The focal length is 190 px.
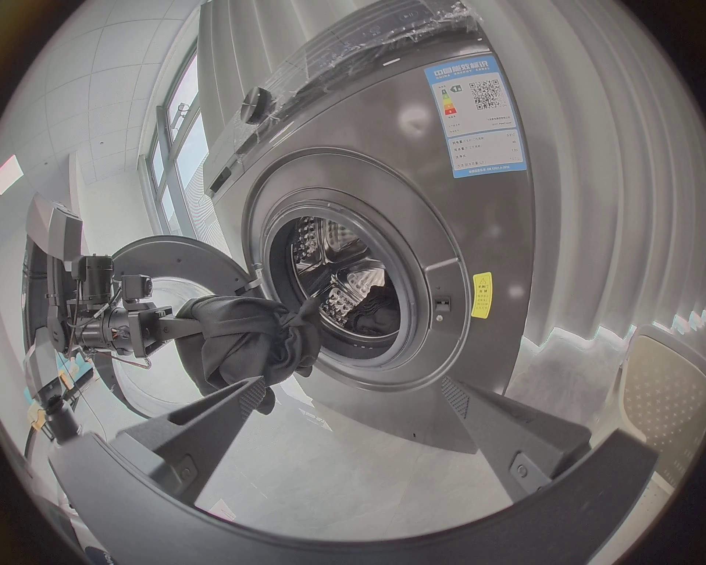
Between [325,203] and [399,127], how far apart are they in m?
0.12

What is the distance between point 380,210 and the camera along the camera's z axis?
0.20 meters

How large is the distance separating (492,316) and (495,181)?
13.9 cm

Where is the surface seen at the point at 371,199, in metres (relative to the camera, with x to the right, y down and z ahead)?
(0.020, -0.093, 0.204)

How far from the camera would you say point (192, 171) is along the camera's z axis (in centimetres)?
147.5

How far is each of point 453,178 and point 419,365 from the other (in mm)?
262

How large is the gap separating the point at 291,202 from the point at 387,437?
2.075 feet

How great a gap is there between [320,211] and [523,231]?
0.23 m

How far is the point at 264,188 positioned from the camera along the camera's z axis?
278 mm

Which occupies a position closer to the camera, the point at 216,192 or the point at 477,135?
the point at 477,135

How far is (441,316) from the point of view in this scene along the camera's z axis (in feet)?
0.73

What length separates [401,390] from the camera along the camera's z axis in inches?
12.91

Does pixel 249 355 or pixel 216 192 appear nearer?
pixel 249 355

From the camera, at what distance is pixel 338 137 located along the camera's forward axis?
0.18 m

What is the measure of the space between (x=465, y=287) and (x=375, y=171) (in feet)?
0.51

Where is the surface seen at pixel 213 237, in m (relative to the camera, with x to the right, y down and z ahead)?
(-1.456, -0.462, 1.692)

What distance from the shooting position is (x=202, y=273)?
33.0cm

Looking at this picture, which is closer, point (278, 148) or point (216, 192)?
point (278, 148)

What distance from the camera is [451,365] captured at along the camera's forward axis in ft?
0.79

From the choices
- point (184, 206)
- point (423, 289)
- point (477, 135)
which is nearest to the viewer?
point (477, 135)

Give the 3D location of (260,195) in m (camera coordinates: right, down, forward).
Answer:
(-0.159, -0.148, 0.291)

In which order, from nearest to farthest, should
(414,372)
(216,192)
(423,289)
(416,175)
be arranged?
1. (416,175)
2. (423,289)
3. (414,372)
4. (216,192)

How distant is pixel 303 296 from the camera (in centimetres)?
46.4
